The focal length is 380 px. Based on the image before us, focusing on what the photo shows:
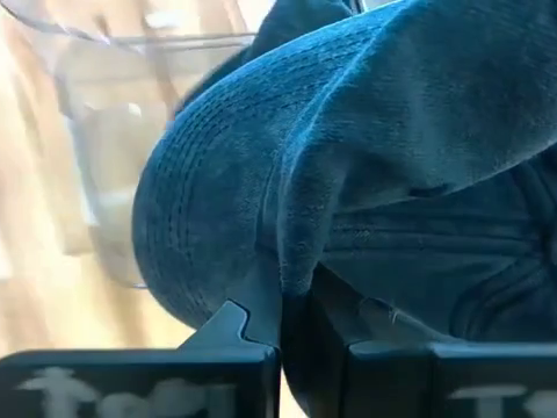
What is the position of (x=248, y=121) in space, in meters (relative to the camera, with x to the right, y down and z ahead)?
(-0.009, -0.026, 0.113)

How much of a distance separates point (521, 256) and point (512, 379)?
13.2 cm

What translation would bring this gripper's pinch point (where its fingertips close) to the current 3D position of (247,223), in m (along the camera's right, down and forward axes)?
(-0.014, -0.014, 0.004)

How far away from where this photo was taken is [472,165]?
11.2cm

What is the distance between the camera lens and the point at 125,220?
0.337 metres

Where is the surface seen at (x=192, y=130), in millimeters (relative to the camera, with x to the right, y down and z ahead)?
(-28, -25, 119)

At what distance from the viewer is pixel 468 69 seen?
0.349 feet

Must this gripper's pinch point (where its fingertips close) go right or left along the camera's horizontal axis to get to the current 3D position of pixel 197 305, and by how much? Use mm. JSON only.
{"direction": "left", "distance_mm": 33}

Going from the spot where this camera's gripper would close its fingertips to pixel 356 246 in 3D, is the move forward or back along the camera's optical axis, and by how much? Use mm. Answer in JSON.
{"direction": "forward", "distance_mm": 24}

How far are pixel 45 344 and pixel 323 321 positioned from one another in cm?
31.7

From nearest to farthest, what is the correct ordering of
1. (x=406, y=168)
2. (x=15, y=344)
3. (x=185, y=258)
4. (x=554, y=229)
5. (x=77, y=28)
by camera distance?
(x=406, y=168)
(x=185, y=258)
(x=554, y=229)
(x=15, y=344)
(x=77, y=28)

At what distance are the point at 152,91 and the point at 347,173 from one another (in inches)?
12.40

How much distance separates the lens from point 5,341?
0.288 metres

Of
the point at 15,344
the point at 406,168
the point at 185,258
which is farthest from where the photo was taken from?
the point at 15,344

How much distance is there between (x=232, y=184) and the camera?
0.115 metres

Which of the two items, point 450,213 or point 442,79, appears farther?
point 450,213

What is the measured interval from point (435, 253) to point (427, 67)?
69 mm

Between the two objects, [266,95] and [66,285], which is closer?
[266,95]

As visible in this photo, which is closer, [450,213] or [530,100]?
[530,100]

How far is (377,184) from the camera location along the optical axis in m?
0.105

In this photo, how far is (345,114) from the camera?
0.094 meters

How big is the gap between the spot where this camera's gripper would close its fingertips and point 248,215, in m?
0.022

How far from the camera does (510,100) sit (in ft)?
0.360

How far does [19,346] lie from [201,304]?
25.8 centimetres

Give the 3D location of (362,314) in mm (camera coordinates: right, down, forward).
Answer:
(15, 19, 70)

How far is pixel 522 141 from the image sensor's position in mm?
114

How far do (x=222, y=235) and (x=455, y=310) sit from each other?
94 mm
